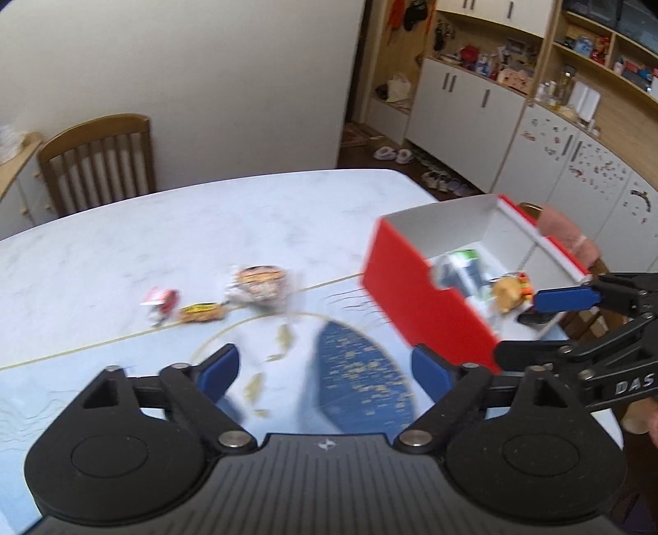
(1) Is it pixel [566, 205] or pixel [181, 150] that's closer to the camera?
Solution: pixel [181, 150]
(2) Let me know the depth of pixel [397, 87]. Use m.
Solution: 2.49 meters
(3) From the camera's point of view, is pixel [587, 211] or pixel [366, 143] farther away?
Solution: pixel [366, 143]
